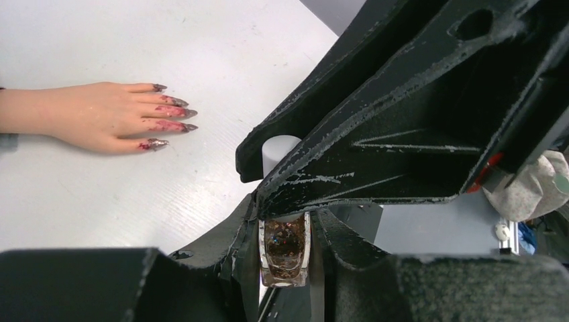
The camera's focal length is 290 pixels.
If I drew a straight line from the polish bottle seen at [284, 251] to the spot at [370, 233], how long would it be? Answer: roughly 440 mm
How far apart, point to point, are the spot at [277, 239] and the spot at [72, 18]? Answer: roughly 466 mm
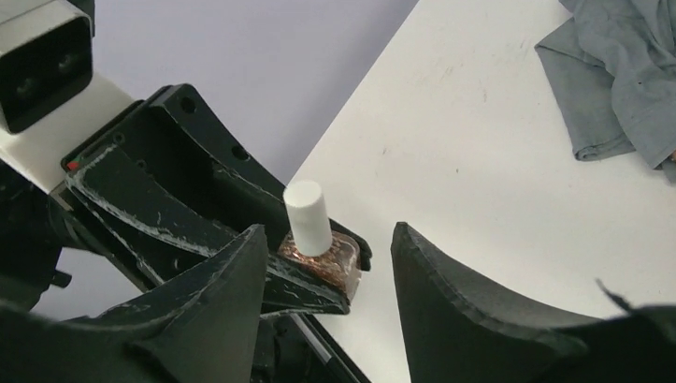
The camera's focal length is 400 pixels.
If I drew a straight line from the bottle seen at [320, 257] to the spot at [193, 96], how long would it be? Answer: roughly 95 mm
How far apart, point to point, are the spot at [385, 70] and the spot at [319, 241]? Answer: roughly 606 mm
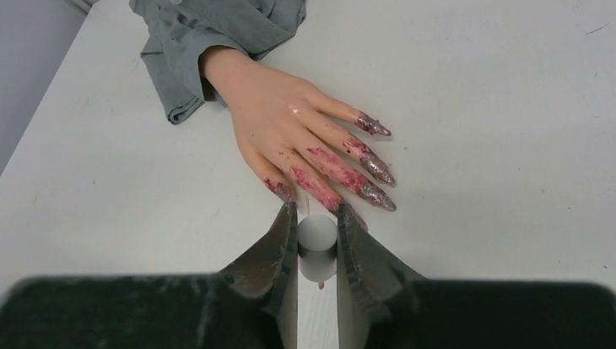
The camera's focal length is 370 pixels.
If I drew a straight line from the grey sleeve seen at [211, 13] to the nails seen at [377, 170], how long would it be? Answer: roughly 221 mm
How far apart, point to point, are the white brush cap seen at [316, 234] and the spot at [58, 227]? Answer: roughly 459 mm
